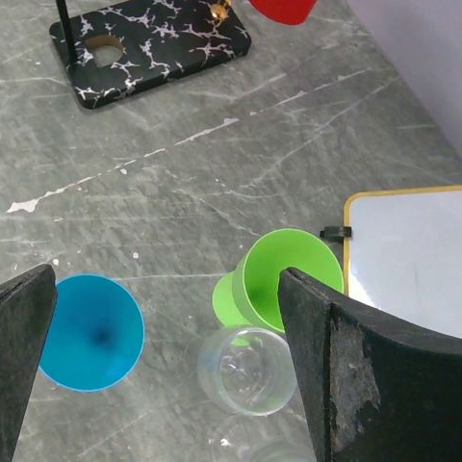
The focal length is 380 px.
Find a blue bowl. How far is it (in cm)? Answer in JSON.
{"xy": [95, 334], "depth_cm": 39.4}
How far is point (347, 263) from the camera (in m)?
0.450
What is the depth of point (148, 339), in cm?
43.3
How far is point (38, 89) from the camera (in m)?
0.513
